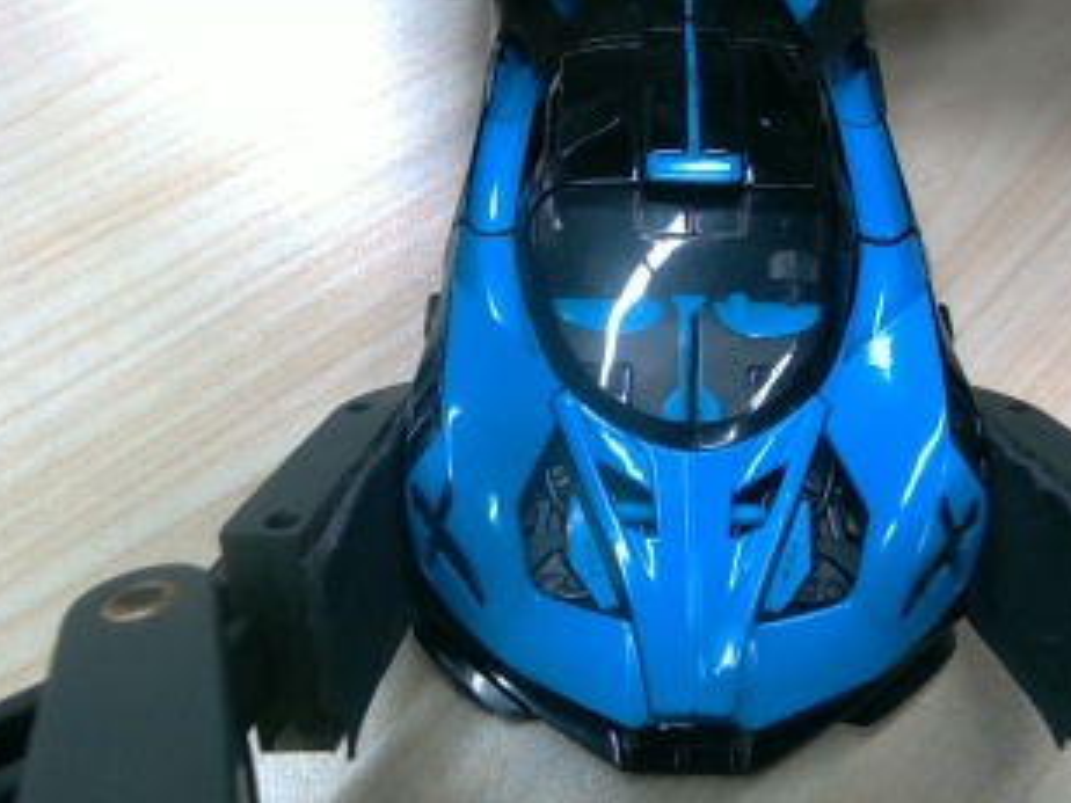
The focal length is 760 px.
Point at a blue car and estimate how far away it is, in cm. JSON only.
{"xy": [700, 502], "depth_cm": 7.4}
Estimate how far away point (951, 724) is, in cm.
9.4
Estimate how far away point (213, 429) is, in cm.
11.4
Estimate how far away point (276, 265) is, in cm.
13.0
